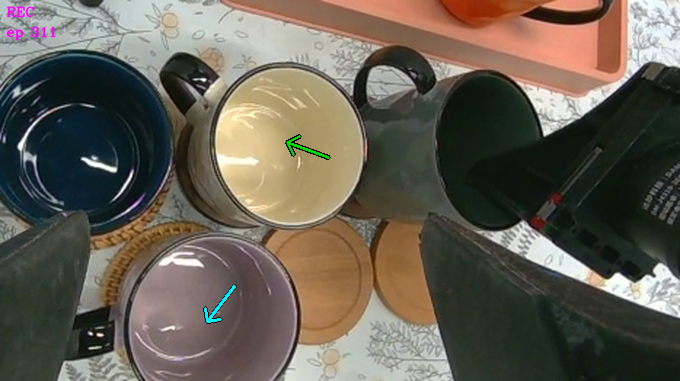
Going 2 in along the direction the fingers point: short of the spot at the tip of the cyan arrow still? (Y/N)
Y.

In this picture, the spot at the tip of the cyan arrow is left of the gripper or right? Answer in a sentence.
For alignment with the spot at the tip of the cyan arrow, the direction of travel is left.

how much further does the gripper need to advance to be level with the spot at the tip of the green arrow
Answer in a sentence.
Counting only the direction the gripper points, the spot at the tip of the green arrow is ahead of the jaw tips by 6.8 in.

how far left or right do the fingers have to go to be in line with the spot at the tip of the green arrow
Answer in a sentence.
The TCP must translate sideways to align with the spot at the tip of the green arrow, by 0.7 in to the right.

